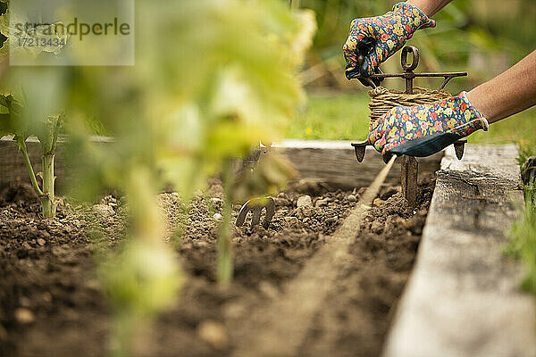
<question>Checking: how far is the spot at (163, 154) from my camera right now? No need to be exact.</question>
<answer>~93 centimetres</answer>
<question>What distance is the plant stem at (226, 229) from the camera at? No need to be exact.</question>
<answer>~103 centimetres</answer>
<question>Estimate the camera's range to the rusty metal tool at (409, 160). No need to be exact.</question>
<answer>~136 centimetres</answer>
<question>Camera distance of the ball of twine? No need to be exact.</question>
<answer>~137 centimetres</answer>
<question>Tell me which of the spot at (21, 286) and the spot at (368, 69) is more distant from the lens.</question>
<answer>The spot at (368, 69)</answer>
